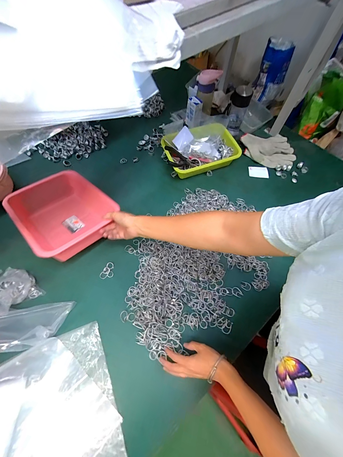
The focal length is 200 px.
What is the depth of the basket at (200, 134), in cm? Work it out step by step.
Endpoints: (167, 159), (235, 139)
Physical size ≈ 27.3 cm
Size in pixels = √((235 - 167)² + (159 - 139)²) = 71 px
Depth = focal length · physical size / size in pixels = 200 · 27.3 / 71 = 76.9 cm
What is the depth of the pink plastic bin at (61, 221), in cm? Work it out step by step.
Endpoints: (32, 252), (112, 199)
Physical size ≈ 28.4 cm
Size in pixels = √((112 - 32)² + (252 - 199)²) = 96 px
Depth = focal length · physical size / size in pixels = 200 · 28.4 / 96 = 59.2 cm
